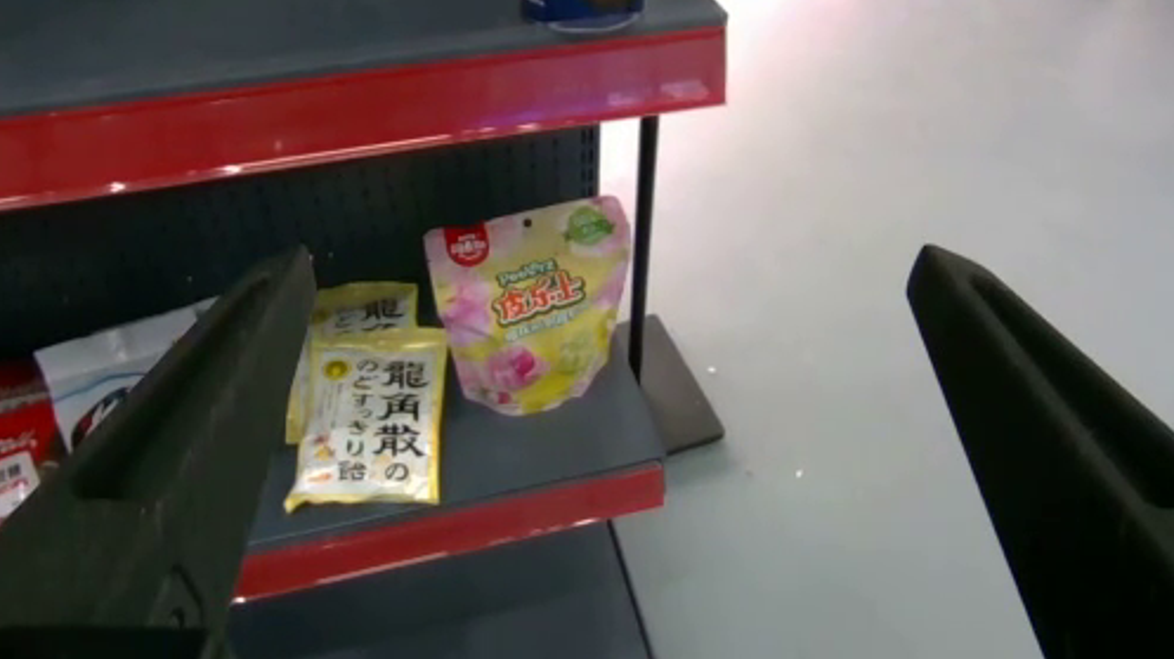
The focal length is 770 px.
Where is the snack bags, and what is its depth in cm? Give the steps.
Location: (374, 419)
Opposite edges: (308, 417), (440, 424)
Size in pixels = sqrt((440 - 308)^2 + (424 - 417)^2) = 132 px
Actual size: about 12.2 cm
Distance from the camera = focal length * actual size / size in pixels = 770 * 12.2 / 132 = 71.2 cm
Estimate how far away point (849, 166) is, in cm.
191.1
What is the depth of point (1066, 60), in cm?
222.7
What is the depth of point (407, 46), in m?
0.383
